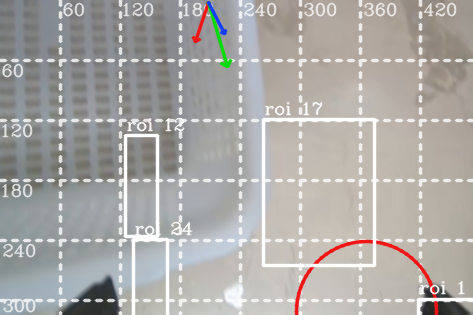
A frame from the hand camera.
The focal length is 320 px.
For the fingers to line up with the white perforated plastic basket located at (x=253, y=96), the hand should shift 0.7 cm to the left.
